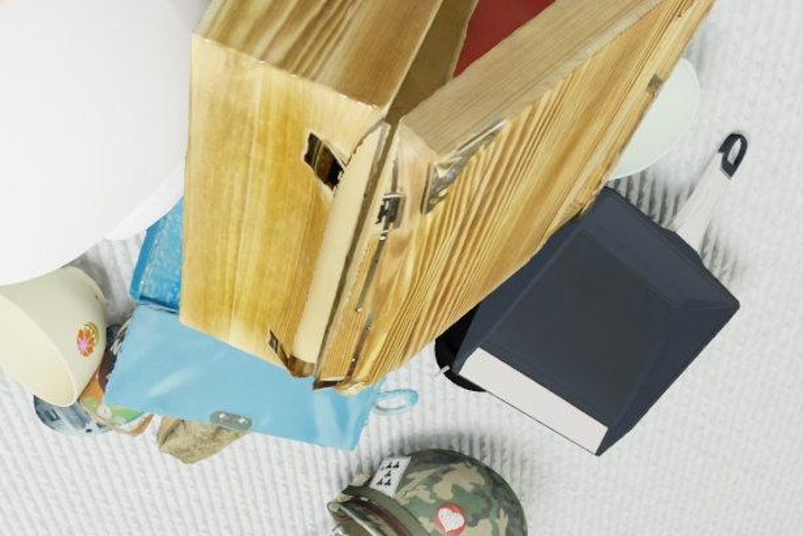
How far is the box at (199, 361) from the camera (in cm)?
93.2
